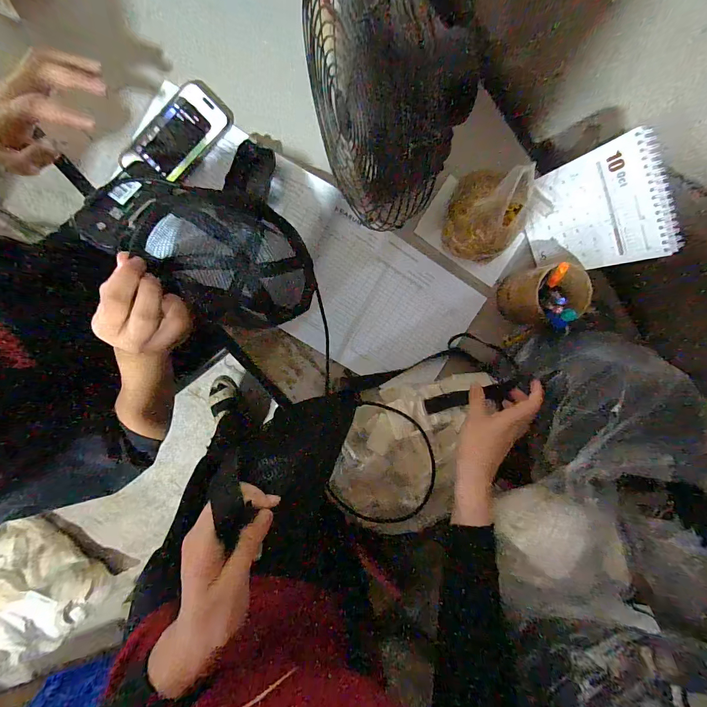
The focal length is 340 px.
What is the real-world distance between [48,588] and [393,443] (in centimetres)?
133.5

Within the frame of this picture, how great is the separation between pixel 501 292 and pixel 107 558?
1515mm

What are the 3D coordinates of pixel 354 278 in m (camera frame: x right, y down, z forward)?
(0.001, -0.113, 0.520)

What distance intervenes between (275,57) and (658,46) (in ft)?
1.49

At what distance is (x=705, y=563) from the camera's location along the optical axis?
37.0cm

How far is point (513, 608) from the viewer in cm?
40.5

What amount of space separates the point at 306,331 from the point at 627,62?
52.3 cm

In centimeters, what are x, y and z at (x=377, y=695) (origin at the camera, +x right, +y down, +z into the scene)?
(2.8, 38.8, 38.8)

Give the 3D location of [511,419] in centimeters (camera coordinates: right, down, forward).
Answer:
(18.9, 7.9, 40.8)

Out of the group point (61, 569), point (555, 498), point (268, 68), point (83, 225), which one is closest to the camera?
point (83, 225)

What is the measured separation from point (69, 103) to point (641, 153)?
70.1 centimetres

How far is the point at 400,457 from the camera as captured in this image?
506 millimetres

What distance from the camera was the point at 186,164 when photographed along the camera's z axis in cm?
46.9

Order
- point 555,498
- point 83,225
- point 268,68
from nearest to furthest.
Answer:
point 83,225 < point 555,498 < point 268,68

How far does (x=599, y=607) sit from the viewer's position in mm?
385

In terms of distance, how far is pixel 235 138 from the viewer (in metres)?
0.48

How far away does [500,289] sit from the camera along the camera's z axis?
0.54 metres

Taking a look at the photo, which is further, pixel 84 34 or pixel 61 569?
pixel 61 569

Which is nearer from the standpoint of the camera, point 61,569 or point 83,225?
point 83,225

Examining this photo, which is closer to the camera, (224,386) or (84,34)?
(84,34)

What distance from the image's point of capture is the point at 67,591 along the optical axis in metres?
1.11

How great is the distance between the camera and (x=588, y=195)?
436 mm

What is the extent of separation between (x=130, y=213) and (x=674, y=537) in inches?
28.42
